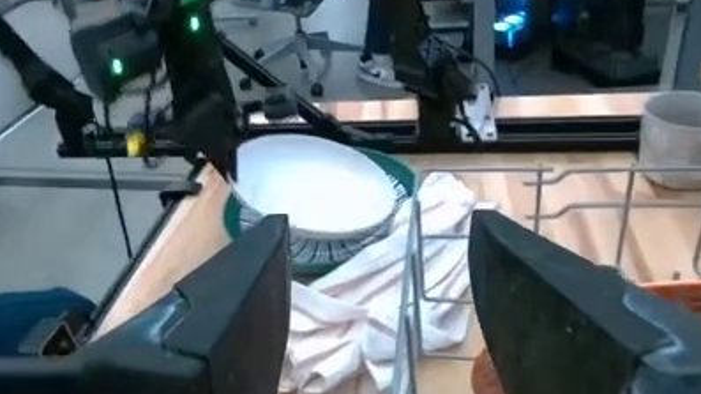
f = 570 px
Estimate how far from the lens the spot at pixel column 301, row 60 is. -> Roughly 321 centimeters
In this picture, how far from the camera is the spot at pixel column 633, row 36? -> Roughly 263 centimeters
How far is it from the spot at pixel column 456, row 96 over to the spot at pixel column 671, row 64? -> Roughly 236 centimeters
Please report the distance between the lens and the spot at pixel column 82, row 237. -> Roughly 209 centimeters
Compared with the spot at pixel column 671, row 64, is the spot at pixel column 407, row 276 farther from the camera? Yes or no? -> No
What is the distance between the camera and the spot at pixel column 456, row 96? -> Roughly 82 centimeters
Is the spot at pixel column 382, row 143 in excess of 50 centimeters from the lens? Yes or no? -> Yes
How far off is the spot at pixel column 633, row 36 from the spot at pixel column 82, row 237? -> Roughly 252 centimeters
